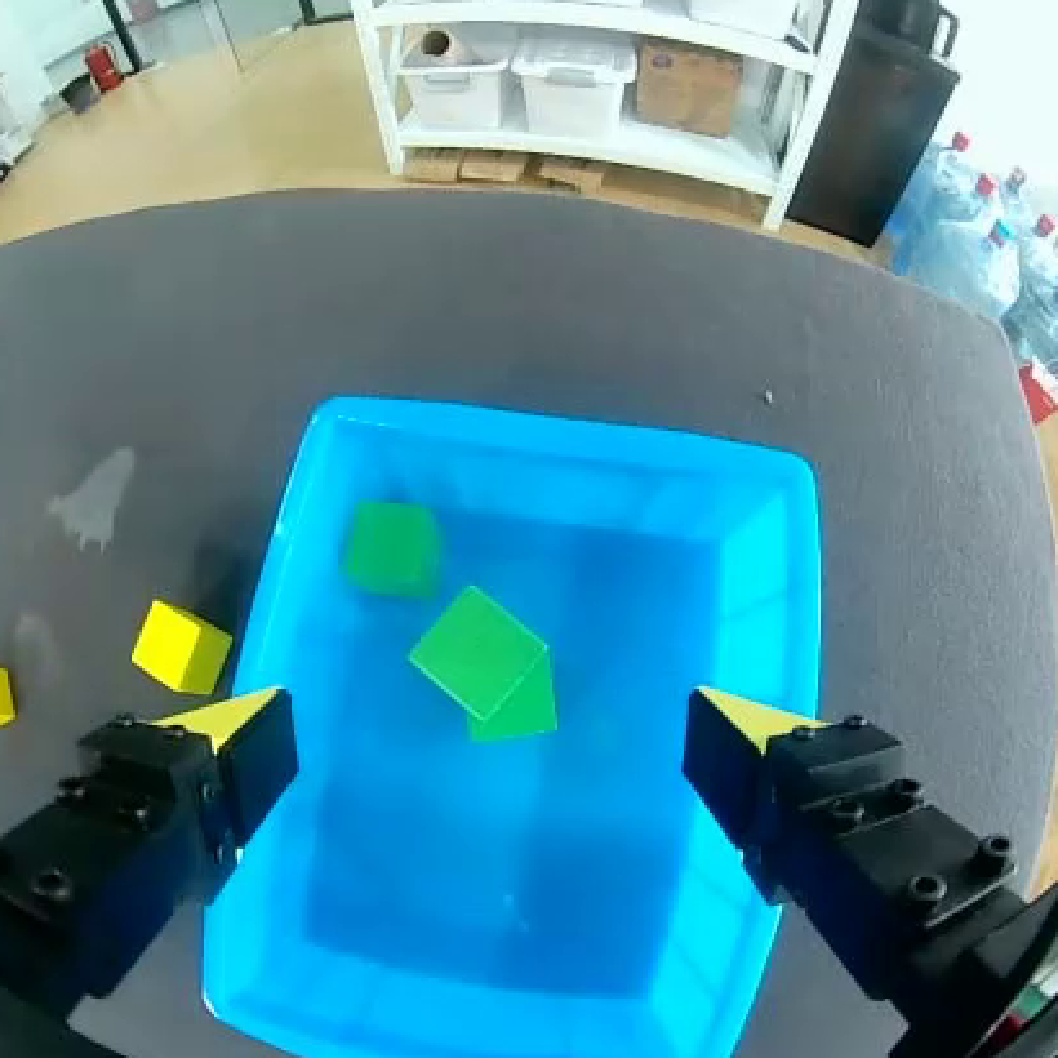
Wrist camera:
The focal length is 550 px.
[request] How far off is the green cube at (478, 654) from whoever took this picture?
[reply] around 5.9 inches
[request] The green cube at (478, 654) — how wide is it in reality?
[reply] around 1.1 inches
